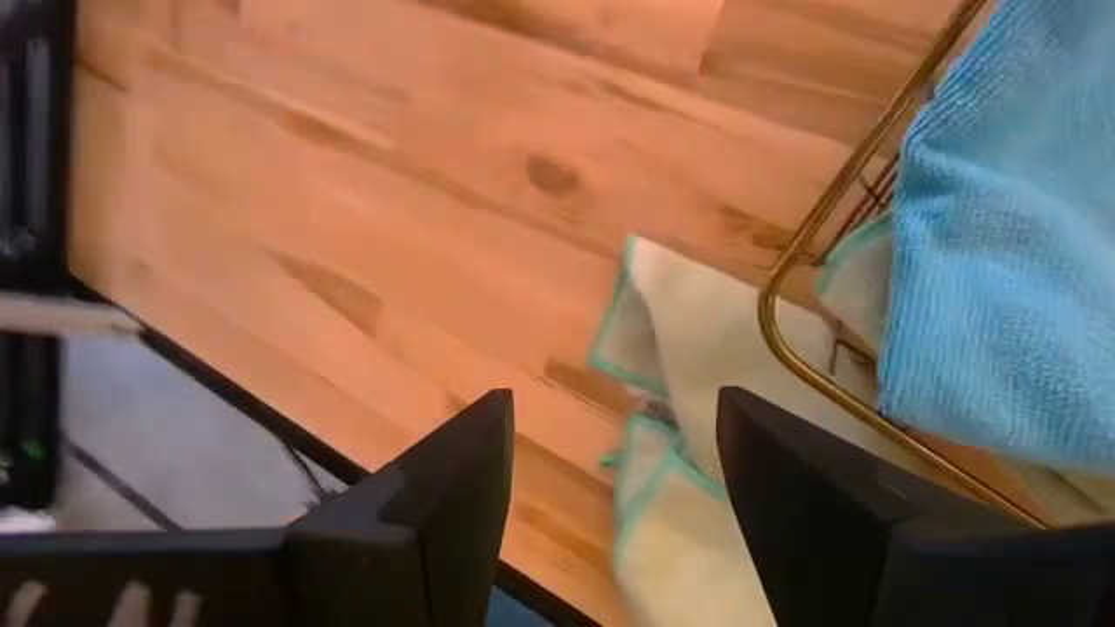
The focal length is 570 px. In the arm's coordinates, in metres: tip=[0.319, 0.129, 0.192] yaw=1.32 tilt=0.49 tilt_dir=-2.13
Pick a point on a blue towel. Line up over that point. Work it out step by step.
Blue towel: at (997, 368)
Spot straight below the gripper: (763, 276)
Offset right in the picture ≈ 0.075 m
Offset up in the picture ≈ -0.002 m
Picture right, in the arm's axes = (cos(yaw), sin(yaw)) = (cos(1.32), sin(1.32)) = (0.248, 0.969)
Picture up, in the arm's axes = (-sin(yaw), cos(yaw)) = (-0.969, 0.248)
Move = offset right × picture right + offset up × picture up = 0.075 × (0.248, 0.969) + (-0.002) × (-0.969, 0.248) = (0.021, 0.072) m
Goal = tip + move = (0.319, 0.129) + (0.021, 0.072) = (0.340, 0.201) m
Length of the move = √(0.021² + 0.072²) = 0.075 m
Lined up already (within 0.02 m)? 0.075 ≥ 0.02, so no
